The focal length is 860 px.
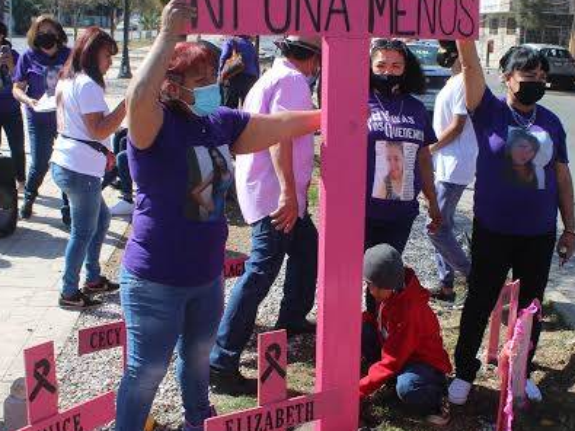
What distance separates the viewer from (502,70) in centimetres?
417

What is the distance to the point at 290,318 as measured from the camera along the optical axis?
5151 millimetres

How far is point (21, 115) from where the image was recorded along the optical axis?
28.8ft

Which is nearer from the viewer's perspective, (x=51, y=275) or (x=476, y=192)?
(x=476, y=192)

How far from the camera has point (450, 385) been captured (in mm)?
4259

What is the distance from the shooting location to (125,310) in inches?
128

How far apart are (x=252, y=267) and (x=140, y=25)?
5987 centimetres

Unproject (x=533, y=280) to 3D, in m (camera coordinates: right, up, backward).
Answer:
(1.20, -0.31, -4.16)

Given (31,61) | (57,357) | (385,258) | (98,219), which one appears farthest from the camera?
(31,61)

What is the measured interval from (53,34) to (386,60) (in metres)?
4.28

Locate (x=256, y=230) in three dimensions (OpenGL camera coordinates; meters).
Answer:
(-0.15, -0.08, -4.40)

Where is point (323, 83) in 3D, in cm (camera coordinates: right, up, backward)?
(15, 52, -342)

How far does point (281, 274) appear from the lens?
269 inches

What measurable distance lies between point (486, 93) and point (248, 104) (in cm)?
135

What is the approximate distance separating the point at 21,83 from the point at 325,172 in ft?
17.1

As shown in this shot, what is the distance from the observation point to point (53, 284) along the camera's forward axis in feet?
20.5

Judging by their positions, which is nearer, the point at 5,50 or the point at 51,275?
the point at 51,275

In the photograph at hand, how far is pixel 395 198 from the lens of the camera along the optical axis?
4461 mm

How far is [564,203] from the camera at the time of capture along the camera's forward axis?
4.15 metres

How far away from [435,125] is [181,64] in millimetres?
3443

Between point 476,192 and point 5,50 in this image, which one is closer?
point 476,192

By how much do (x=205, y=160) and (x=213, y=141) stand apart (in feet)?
0.31

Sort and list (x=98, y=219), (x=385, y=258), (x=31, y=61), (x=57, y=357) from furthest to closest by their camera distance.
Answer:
(x=31, y=61), (x=98, y=219), (x=57, y=357), (x=385, y=258)
